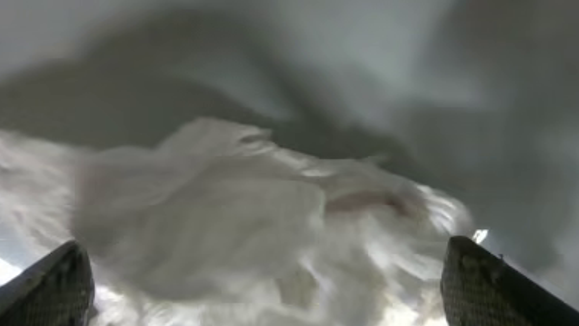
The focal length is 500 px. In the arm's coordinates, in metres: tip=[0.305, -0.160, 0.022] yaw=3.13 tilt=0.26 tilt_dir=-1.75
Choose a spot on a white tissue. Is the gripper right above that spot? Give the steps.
White tissue: at (239, 215)
Going straight down, the gripper lands at: (263, 220)
Error right in the image ~ -0.005 m
Error up in the image ~ 0.001 m
Image right, in the arm's axes = (cos(yaw), sin(yaw)) = (cos(3.13), sin(3.13)) = (-1.000, 0.012)
Image up, in the arm's axes = (-sin(yaw), cos(yaw)) = (-0.012, -1.000)
Move = error right * image right + error up * image up = -0.005 * (-1.000, 0.012) + 0.001 * (-0.012, -1.000) = (0.005, -0.001) m
Target = tip + move = (0.305, -0.160) + (0.005, -0.001) = (0.310, -0.161) m
Length of the move = sqrt(0.005**2 + (-0.001)**2) = 0.005 m
Lined up (within 0.02 m)? 0.005 < 0.02, so yes
